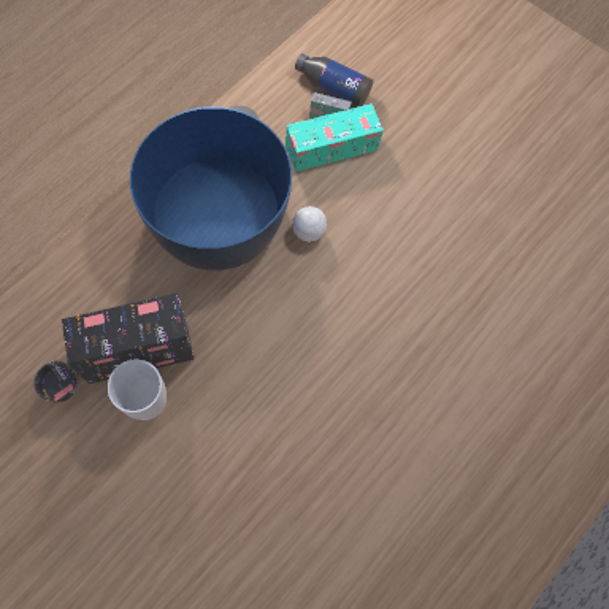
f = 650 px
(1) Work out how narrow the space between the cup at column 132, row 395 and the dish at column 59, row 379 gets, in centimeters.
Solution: Approx. 6.8 cm.
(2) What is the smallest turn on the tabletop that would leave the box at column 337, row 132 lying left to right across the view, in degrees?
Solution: Approx. 18 deg.
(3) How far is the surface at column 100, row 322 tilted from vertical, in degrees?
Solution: Approx. 90 deg.
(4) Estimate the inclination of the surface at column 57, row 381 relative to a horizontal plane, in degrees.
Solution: Approx. 0 deg.
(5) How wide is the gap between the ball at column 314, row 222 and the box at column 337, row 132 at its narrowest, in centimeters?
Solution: Approx. 8.9 cm.
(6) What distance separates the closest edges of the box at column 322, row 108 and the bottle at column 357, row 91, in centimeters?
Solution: Approx. 1.6 cm.
